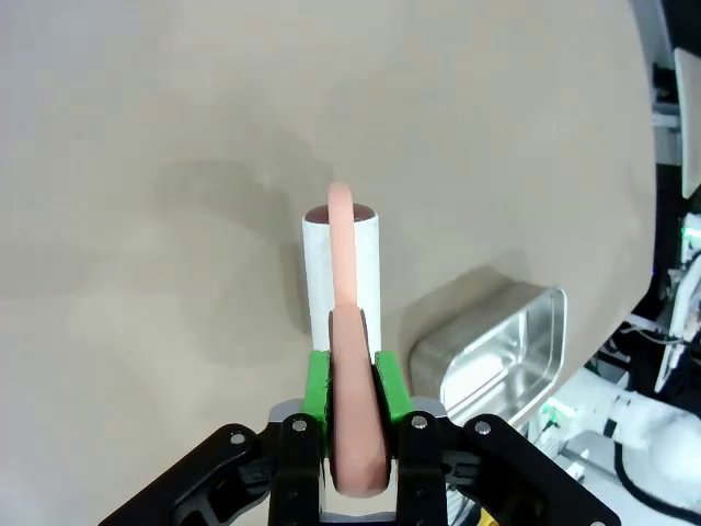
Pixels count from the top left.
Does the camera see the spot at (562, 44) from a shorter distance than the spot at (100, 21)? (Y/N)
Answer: N.
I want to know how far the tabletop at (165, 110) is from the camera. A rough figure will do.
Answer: 21 centimeters.
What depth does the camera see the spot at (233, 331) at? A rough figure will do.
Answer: 26 centimeters.
